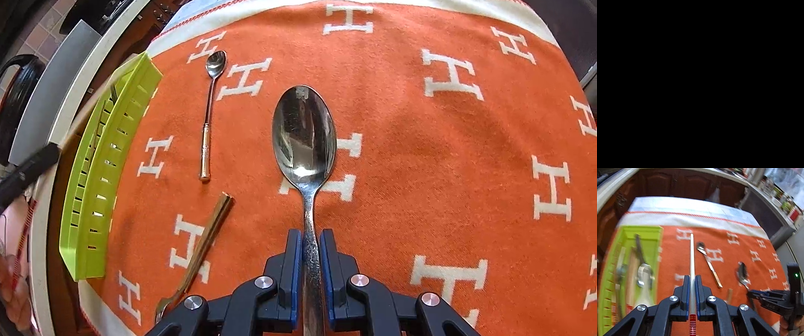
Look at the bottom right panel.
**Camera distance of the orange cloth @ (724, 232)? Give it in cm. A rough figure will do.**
Depth: 37 centimeters.

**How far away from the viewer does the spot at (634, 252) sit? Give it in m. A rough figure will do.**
Roughly 0.23 meters from the viewpoint.

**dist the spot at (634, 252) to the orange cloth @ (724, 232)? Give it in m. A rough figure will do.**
About 0.30 meters apart.

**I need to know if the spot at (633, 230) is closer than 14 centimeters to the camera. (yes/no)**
No

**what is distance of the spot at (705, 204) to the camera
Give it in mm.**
That's 469 millimeters.

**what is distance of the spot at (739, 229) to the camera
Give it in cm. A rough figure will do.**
About 42 centimeters.

